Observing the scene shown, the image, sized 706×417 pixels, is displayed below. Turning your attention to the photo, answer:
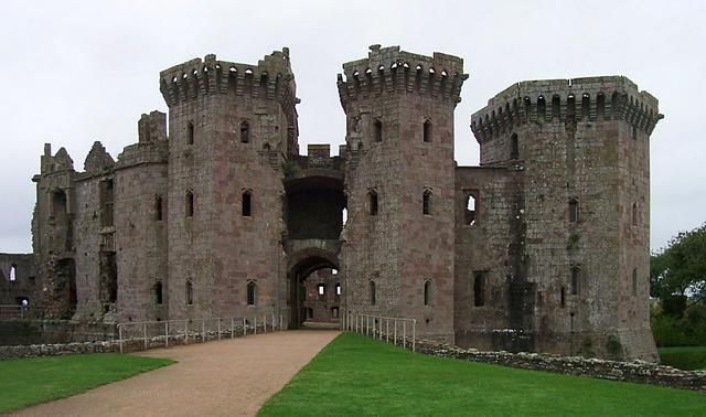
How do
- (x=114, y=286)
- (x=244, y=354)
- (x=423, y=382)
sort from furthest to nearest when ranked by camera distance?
(x=114, y=286)
(x=244, y=354)
(x=423, y=382)

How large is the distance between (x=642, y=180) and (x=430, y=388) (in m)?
27.5

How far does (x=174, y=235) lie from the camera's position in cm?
4041

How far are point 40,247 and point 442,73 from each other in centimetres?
3207

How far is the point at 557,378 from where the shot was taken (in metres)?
21.4

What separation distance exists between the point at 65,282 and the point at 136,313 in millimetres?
11946

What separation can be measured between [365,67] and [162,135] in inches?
520

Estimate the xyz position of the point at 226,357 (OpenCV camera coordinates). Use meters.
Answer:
(-4.01, 4.74, 24.80)

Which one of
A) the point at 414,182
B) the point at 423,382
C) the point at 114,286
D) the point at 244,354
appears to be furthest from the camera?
the point at 114,286

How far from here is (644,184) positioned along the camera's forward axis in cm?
4166

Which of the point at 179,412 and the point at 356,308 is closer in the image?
the point at 179,412

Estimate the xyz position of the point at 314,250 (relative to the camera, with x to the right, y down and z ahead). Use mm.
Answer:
(-2003, 2236, 41125)

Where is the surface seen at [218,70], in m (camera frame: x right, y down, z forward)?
(-6.72, -6.94, 39.19)

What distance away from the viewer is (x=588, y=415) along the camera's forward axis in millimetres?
15055

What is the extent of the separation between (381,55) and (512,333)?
1562 cm

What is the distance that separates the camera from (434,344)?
29.2m

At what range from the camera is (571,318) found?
39.4 metres

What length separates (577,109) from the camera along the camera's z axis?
39844 millimetres

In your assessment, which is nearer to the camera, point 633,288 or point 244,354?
point 244,354

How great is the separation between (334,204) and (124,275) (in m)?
12.5

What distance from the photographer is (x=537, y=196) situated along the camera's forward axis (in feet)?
132

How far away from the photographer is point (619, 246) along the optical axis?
1534 inches

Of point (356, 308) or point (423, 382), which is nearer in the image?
point (423, 382)
